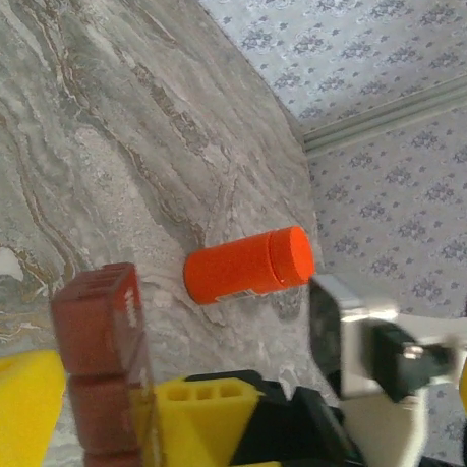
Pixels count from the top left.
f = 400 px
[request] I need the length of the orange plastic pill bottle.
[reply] 118 millimeters
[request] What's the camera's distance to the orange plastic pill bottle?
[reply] 327 millimeters
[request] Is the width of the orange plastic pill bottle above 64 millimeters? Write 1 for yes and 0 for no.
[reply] 0
